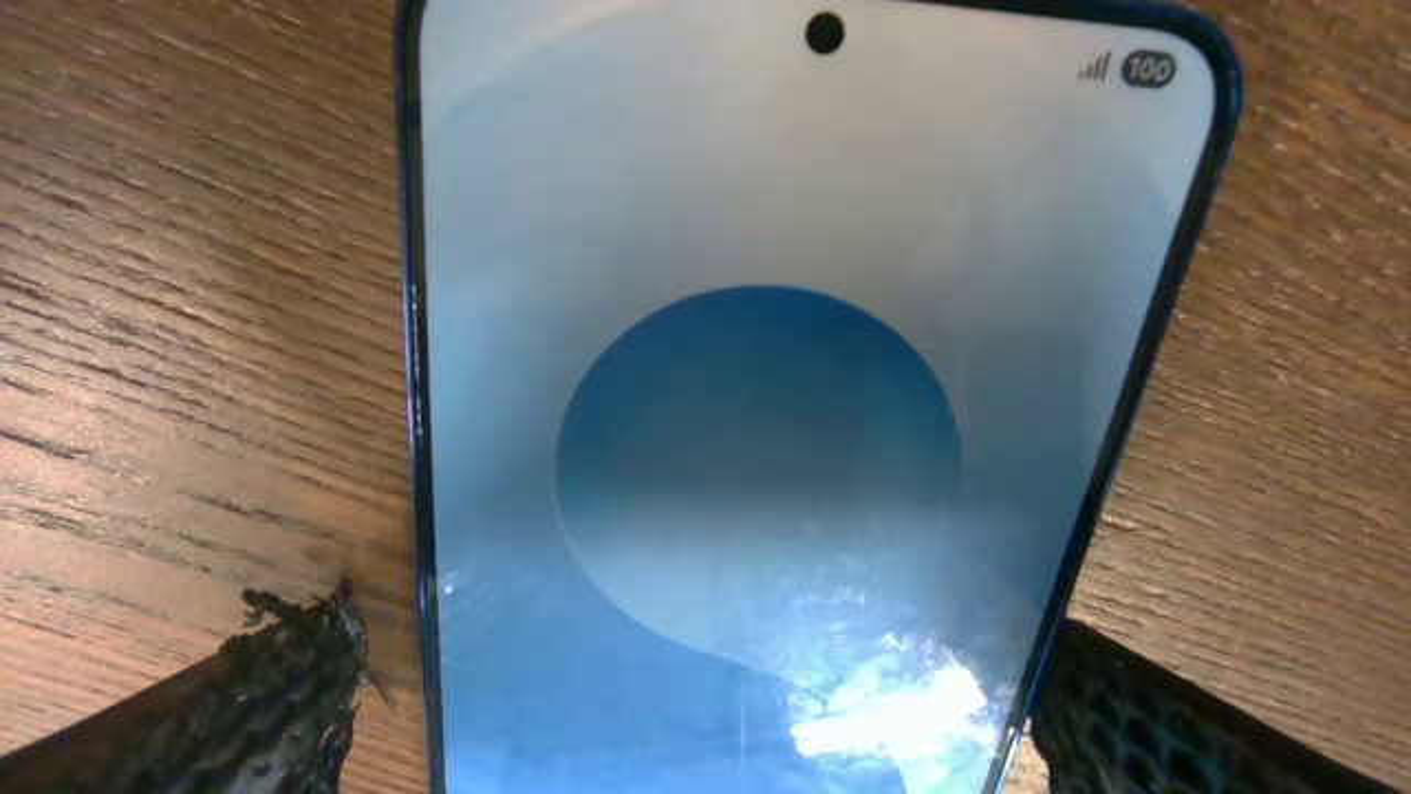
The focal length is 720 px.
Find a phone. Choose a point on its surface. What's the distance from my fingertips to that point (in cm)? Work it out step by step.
Where the fingertips would meet: at (700, 652), depth ≈ 9.5 cm
Phone: at (801, 223), depth ≈ 7.1 cm
Forward = object depth - fingertip depth = 7.1 - 9.5 = -2.4 cm
Right of the fingertips ≈ 1.0 cm
Down from the fingertips ≈ -5.1 cm
Distance = √(forward² + right² + down²) = √((-2.4)² + 1.0² + (-5.1)²) = 5.7 cm
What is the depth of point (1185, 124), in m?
0.069
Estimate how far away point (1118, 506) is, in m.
0.092
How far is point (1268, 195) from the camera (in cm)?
7.8
